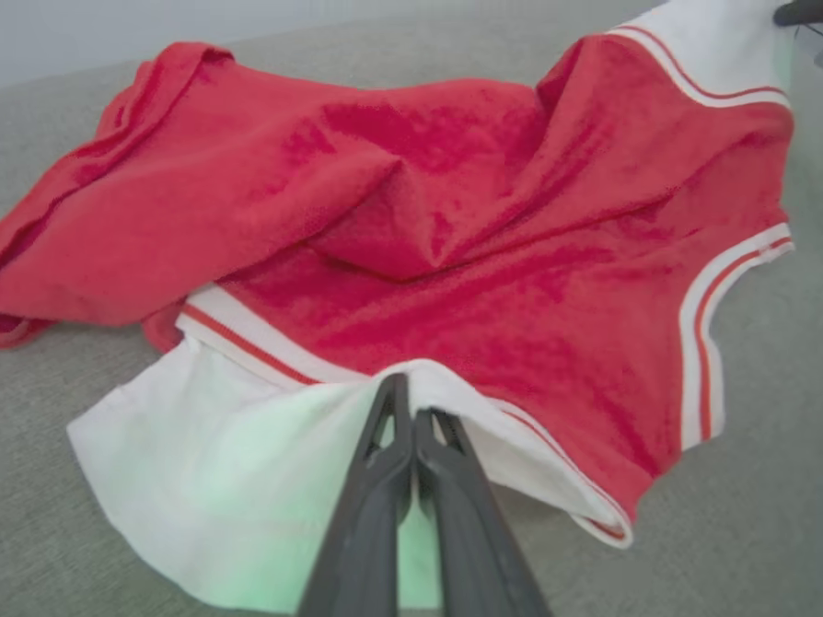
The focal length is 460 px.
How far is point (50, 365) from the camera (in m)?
0.161
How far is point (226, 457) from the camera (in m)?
0.139
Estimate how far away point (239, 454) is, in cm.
13.8
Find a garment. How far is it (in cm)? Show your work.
Position in the image: (492, 236)
Edge pixels: (125, 90), (729, 285)
Apparent span = sqrt((729 - 125)^2 + (285 - 90)^2) = 635 px
Physical span ≈ 29.2 cm
Depth = focal length * physical span / apparent span = 460 * 29.2 / 635 = 21.2 cm
